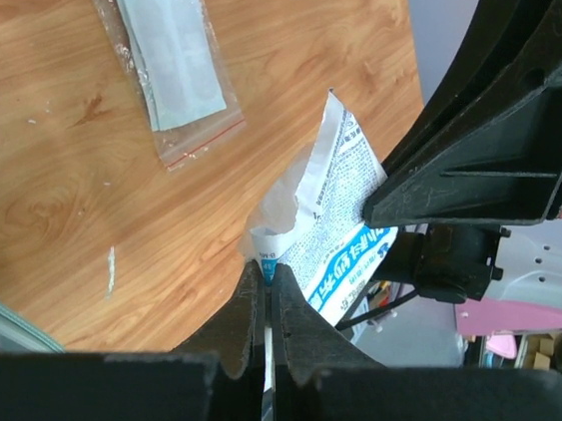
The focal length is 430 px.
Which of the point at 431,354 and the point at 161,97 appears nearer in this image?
the point at 161,97

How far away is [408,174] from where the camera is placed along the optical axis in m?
0.175

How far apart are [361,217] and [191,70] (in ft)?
0.605

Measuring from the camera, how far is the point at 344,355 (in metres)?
0.075

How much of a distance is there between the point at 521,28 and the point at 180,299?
10.22 inches

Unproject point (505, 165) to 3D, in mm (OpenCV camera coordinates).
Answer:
(93, -19, 180)

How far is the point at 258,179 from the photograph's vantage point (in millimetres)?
375

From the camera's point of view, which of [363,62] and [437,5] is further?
[437,5]

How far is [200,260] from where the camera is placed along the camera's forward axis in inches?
12.82

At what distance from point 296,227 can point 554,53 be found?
0.112m

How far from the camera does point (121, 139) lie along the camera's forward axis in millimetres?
269

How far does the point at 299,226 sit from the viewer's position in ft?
0.472

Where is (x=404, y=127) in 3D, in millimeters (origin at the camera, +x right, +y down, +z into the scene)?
(175, -118, 618)

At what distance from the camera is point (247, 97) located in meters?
0.359

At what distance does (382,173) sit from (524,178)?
6.2 centimetres

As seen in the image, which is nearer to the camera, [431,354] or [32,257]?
[32,257]

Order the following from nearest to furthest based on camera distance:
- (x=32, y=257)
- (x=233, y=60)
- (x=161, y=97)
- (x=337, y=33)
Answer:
1. (x=32, y=257)
2. (x=161, y=97)
3. (x=233, y=60)
4. (x=337, y=33)

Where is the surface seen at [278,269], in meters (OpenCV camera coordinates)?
(-0.001, 0.018, 0.131)

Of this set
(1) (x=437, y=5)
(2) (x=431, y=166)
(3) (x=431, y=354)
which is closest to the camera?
(2) (x=431, y=166)

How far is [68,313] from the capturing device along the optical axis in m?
0.248

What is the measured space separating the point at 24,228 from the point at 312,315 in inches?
7.68

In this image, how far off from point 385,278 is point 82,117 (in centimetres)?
37.9

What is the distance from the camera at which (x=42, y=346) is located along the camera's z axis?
158 mm
